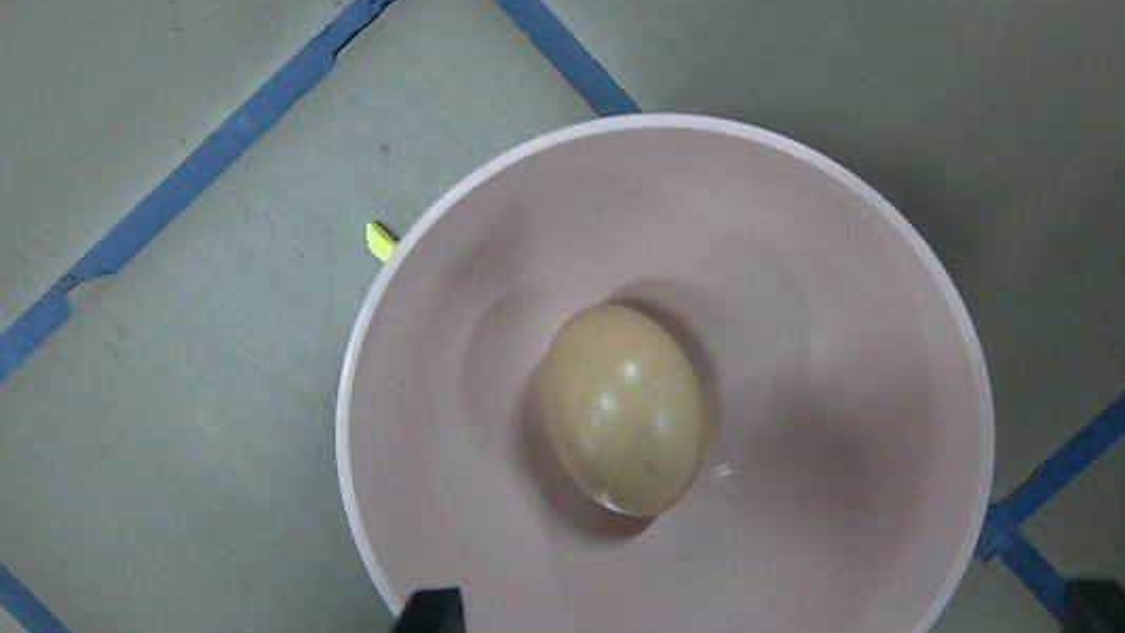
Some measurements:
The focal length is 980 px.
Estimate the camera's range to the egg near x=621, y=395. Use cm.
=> 25 centimeters.
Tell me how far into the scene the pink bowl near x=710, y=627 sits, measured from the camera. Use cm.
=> 26 centimeters.
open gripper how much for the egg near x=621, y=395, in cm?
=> 4 centimeters.
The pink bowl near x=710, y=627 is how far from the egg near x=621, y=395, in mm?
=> 66 millimeters.
